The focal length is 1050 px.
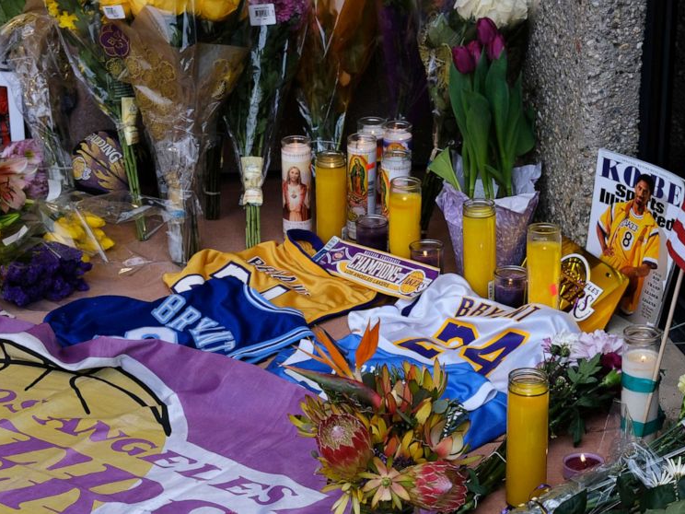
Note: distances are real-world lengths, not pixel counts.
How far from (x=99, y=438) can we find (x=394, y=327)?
80cm

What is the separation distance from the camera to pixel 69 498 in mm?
1962

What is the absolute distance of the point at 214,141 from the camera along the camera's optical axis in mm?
3258

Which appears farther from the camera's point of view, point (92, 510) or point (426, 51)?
point (426, 51)

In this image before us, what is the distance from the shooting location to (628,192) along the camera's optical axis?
2696 mm

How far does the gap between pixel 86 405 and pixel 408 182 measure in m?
1.11

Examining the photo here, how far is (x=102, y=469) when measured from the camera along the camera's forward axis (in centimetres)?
207

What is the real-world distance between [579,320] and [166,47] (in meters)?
1.32

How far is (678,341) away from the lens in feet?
8.68

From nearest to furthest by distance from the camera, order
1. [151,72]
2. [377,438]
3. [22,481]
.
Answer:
[377,438] < [22,481] < [151,72]

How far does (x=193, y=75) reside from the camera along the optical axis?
295 centimetres

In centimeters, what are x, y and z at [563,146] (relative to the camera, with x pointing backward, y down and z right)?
(-293, -31, 61)

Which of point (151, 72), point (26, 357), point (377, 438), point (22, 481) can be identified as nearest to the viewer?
point (377, 438)

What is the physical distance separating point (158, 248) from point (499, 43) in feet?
3.99

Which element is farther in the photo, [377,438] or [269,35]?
[269,35]

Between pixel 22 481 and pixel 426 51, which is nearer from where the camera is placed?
pixel 22 481

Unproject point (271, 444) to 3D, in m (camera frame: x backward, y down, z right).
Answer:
(-2.15, 0.38, -0.15)

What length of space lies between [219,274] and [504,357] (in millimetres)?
935

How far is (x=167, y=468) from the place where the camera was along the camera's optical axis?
6.80 ft

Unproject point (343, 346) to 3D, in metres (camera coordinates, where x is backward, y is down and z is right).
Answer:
(-2.57, 0.22, 0.00)

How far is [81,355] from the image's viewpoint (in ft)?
8.03

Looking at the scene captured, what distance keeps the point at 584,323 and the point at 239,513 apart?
1.14m

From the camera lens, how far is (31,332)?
2.53 metres
